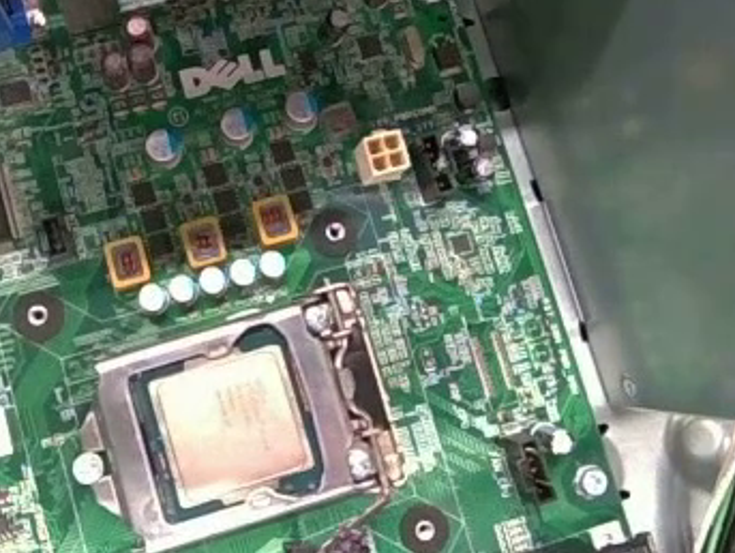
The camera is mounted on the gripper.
Given pixel (86, 52) and pixel (721, 93), the farther one from the lens is pixel (86, 52).
Relative to the camera, pixel (290, 91) sits at a depth of 214 millimeters.
Pixel (378, 429) lies at roughly 209 millimeters from the camera.
The 3D distance between pixel (598, 251) and pixel (378, 429) comes to 69 millimeters.
